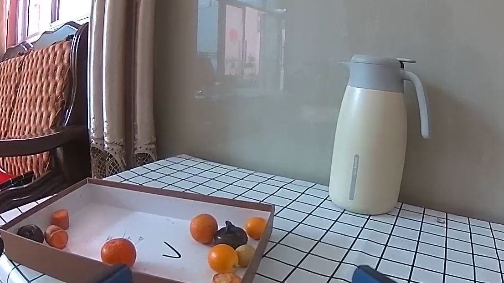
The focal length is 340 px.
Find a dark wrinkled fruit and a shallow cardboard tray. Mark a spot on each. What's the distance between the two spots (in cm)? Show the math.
Dark wrinkled fruit: at (232, 236), depth ~ 44.4 cm
Shallow cardboard tray: at (154, 218), depth ~ 53.0 cm
Gap in the image plane ~ 13.0 cm
Depth gap = 53.0 - 44.4 = 8.6 cm
Straight-line distance = sqrt(gap in the image plane**2 + depth gap**2) = sqrt(13.0**2 + 8.6**2) = 15.6 cm
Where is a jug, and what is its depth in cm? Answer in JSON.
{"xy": [369, 150], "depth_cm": 54.2}
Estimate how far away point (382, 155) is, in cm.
54.0
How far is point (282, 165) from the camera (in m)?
0.788
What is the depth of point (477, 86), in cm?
51.5
